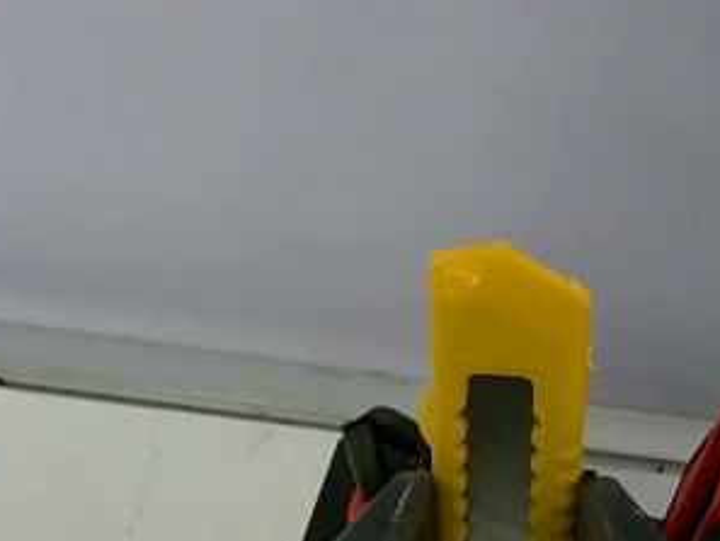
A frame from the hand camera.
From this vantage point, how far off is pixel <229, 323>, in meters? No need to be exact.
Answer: 0.38 meters
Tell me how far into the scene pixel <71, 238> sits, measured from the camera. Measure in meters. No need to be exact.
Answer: 0.36 meters
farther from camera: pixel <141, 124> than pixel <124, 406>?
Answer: No
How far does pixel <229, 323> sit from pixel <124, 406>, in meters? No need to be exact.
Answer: 0.05 meters
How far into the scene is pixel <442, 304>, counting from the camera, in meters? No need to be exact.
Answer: 0.13 meters
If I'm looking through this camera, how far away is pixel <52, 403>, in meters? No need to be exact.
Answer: 0.36 meters
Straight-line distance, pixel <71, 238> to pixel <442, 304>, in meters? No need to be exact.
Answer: 0.26 meters
